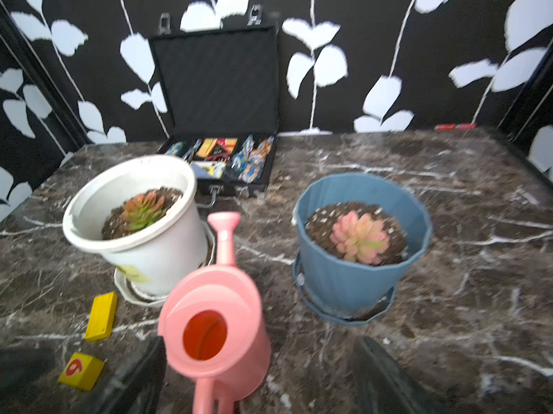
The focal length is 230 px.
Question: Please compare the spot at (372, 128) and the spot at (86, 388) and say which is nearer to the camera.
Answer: spot at (86, 388)

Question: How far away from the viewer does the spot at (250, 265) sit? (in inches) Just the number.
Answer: 14.8

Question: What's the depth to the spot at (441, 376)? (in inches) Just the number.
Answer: 10.6

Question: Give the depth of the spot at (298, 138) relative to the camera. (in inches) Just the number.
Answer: 24.5

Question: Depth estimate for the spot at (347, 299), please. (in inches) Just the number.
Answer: 10.7

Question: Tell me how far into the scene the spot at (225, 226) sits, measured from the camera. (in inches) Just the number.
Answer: 11.0

